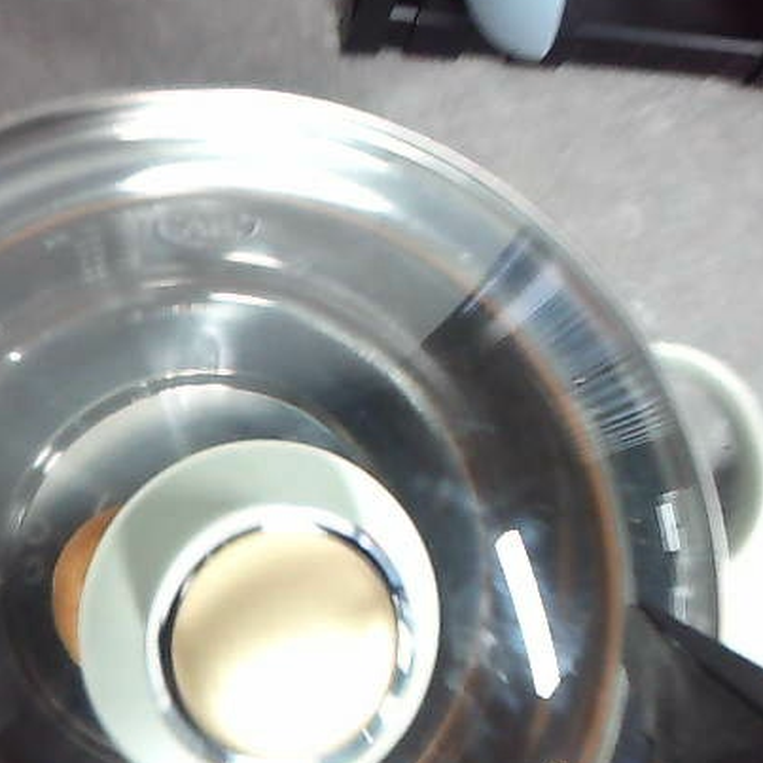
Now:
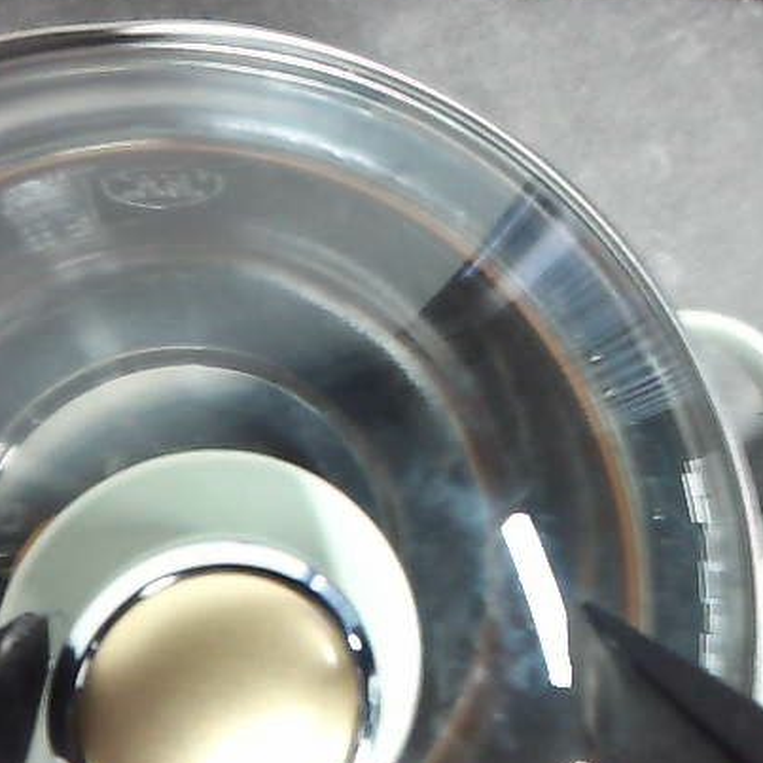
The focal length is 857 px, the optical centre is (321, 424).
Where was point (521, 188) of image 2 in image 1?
[519, 234]
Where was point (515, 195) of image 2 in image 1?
[513, 241]
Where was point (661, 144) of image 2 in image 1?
[635, 204]
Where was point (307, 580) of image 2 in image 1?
[355, 537]
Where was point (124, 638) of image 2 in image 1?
[208, 581]
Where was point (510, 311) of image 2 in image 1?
[506, 343]
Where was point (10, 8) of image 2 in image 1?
[57, 71]
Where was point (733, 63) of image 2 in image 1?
[698, 135]
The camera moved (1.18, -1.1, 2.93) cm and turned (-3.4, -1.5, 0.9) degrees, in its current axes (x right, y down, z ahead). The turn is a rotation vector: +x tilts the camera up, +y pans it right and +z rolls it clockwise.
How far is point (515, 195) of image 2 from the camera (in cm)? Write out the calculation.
In image 1: (513, 241)
Lens distortion: small
Corrected for the turn = (513, 241) rotated by (3.4, 1.5, -0.9) degrees = (536, 182)
Shift in x = 536 - 515 = 21 px
Pixels from centre = 536 - 321 = 215 px
Depth = (focal length · move right - pixels from centre · move ahead) / shift = (857 · 1.18 - 215 · 2.93) / 21 = (1011.26 - 629.95) / 21 = 381.31 / 21 = 18.2 cm
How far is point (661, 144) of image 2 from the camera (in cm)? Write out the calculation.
In image 1: (635, 204)
Lens distortion: small
Corrected for the turn = (635, 204) rotated by (3.4, 1.5, -0.9) degrees = (662, 141)
Shift in y = 141 - 144 = -3 px, too small to triangulate
Estimated depth ≈ 34.3 cm
